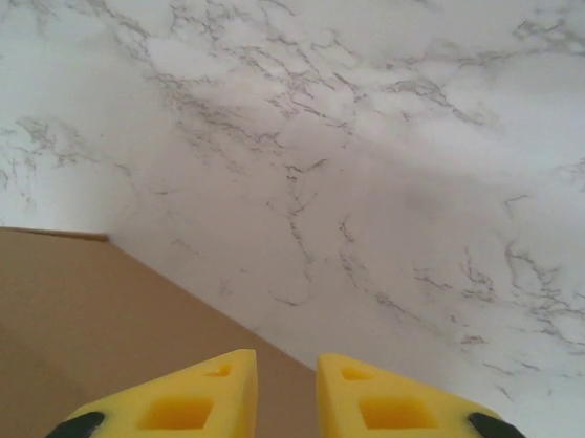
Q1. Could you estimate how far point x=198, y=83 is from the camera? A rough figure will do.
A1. Around 12 in.

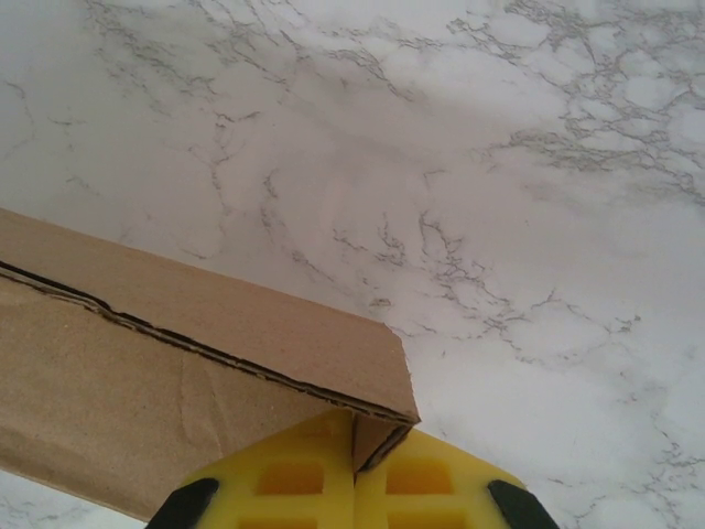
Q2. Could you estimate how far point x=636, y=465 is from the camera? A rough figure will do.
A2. Around 10 in.

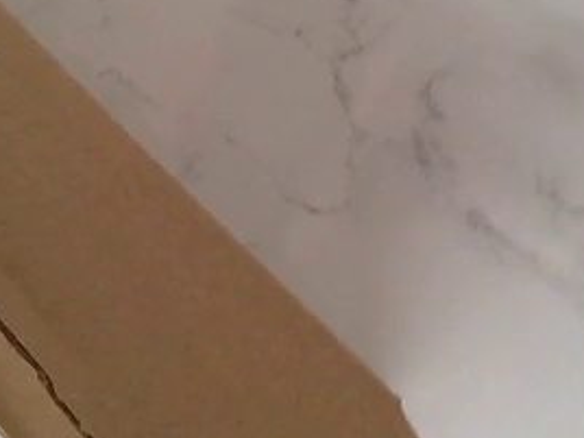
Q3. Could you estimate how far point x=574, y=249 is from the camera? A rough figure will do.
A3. Around 13 in.

